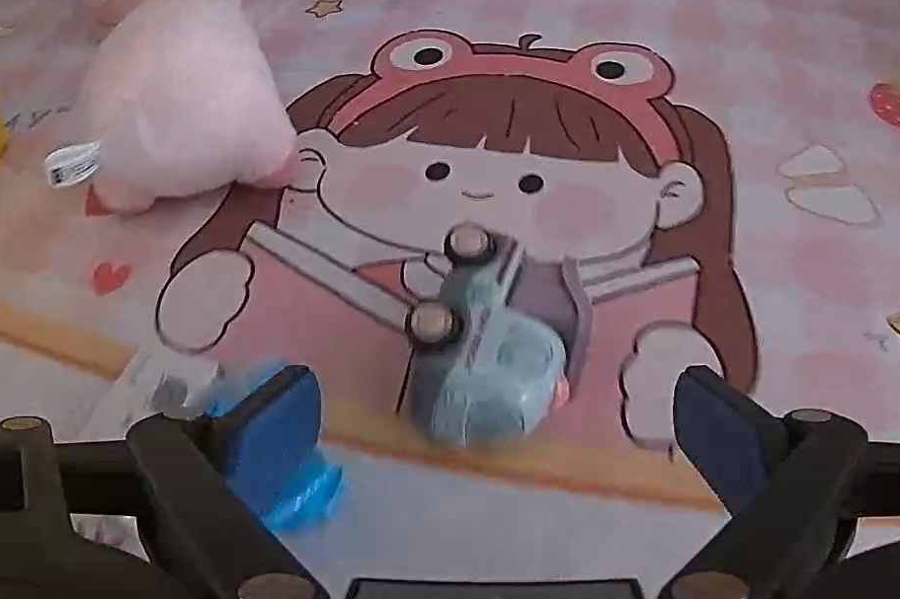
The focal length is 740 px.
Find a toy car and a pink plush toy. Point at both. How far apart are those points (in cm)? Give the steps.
Toy car: at (488, 369), depth ≈ 18.2 cm
Pink plush toy: at (181, 107), depth ≈ 23.6 cm
Difference in the image plane ≈ 12.9 cm
Depth difference = 23.6 − 18.2 = 5.4 cm
Distance = √(difference in the image plane² + depth difference²) = √(12.9² + 5.4²) = 14.0 cm
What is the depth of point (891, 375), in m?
0.215
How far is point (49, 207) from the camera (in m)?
0.281
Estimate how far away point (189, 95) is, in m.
0.237
